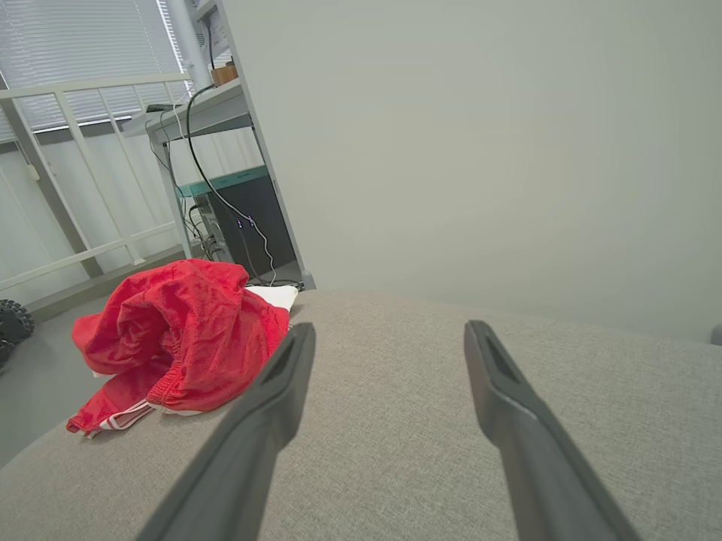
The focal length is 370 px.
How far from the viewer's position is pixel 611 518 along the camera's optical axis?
54 millimetres

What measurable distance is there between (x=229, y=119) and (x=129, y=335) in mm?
823

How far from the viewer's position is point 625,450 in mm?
216

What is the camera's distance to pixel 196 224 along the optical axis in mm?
1656

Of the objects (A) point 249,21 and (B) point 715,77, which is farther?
(A) point 249,21

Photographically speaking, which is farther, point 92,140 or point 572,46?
point 92,140

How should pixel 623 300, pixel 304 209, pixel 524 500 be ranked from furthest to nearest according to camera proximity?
pixel 304 209 > pixel 623 300 > pixel 524 500

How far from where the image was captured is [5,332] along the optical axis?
70.36 inches

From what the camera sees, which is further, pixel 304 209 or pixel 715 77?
pixel 304 209

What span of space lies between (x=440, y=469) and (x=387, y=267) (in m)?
0.65

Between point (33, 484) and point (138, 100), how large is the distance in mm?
2172

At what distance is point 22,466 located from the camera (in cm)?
34.7

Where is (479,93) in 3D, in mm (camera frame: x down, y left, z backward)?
(-286, -190, -579)

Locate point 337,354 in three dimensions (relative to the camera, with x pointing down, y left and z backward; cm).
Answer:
(9.0, 2.6, -40.1)

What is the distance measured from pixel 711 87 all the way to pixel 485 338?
0.55 m

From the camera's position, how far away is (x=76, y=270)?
6.515 feet

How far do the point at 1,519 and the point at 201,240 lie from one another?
1.50 m

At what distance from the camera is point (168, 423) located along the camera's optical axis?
0.35 meters

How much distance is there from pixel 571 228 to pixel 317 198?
58.2 cm

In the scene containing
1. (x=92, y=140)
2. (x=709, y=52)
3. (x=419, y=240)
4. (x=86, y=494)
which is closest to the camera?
(x=86, y=494)

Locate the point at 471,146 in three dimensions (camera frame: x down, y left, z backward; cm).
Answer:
(-21.4, -18.9, -62.3)

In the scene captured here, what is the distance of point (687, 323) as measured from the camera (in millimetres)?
515

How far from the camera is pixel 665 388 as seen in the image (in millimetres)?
261
